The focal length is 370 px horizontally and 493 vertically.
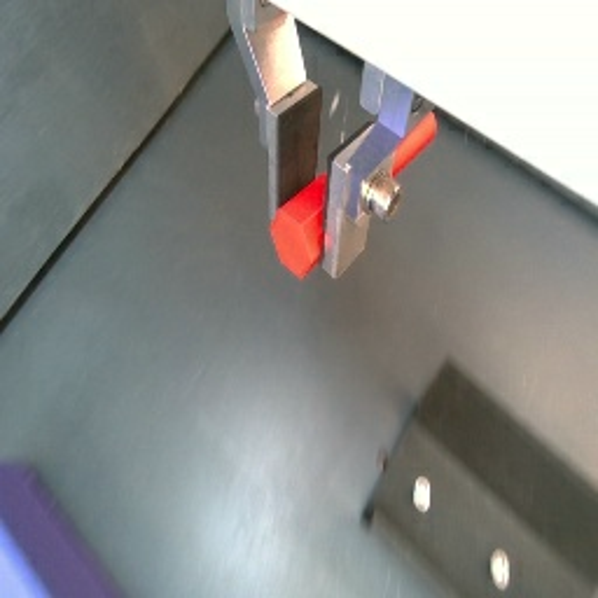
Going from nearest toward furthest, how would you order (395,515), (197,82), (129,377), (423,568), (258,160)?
(423,568) < (395,515) < (129,377) < (258,160) < (197,82)

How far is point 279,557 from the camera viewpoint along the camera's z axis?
0.744 feet

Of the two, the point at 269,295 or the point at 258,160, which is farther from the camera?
the point at 258,160

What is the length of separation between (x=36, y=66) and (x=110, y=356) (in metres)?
0.17

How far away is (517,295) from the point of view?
260mm

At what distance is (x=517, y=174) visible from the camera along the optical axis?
0.29m

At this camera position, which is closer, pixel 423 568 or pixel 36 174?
pixel 423 568

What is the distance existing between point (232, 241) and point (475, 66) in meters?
0.24

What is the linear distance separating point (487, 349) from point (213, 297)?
7.77 inches

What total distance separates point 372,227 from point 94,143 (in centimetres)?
22.8

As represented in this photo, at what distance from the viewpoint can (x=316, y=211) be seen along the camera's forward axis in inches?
5.51

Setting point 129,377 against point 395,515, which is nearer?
point 395,515

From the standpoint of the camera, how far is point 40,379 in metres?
0.27

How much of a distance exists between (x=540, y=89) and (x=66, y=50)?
1.055ft

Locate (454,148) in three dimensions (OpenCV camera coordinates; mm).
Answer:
(133, -94, 297)

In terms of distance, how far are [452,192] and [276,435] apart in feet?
0.64

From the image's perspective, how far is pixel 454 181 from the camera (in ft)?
0.95

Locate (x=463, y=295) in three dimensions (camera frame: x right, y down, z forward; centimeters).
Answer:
(12.4, -0.3, 26.3)

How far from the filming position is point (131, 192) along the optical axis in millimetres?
307

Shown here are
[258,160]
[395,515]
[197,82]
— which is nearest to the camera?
[395,515]

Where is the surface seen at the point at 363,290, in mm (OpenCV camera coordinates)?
(52, -6, 270)

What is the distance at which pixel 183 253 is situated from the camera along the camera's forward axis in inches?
11.34

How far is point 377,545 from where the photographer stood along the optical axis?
0.737 ft
